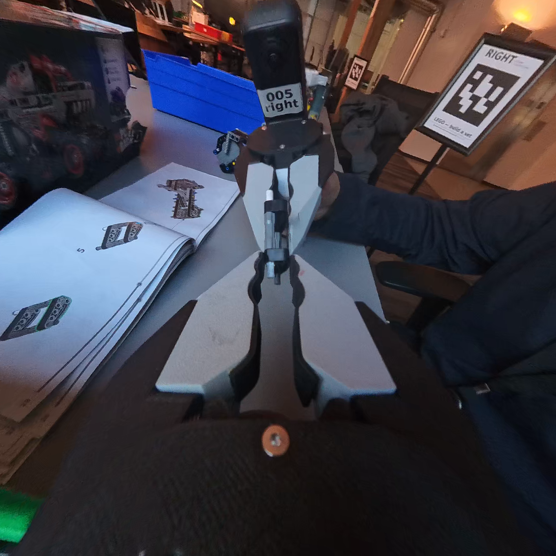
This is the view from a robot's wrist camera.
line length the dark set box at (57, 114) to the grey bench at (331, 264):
0.322 m
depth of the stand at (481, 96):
0.823 m
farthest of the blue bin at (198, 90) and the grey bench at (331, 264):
The blue bin
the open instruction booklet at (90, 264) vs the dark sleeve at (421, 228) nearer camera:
The open instruction booklet
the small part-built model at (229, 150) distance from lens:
0.400 m
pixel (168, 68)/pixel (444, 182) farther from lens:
Pixel (444, 182)
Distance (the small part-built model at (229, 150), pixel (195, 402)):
0.427 m
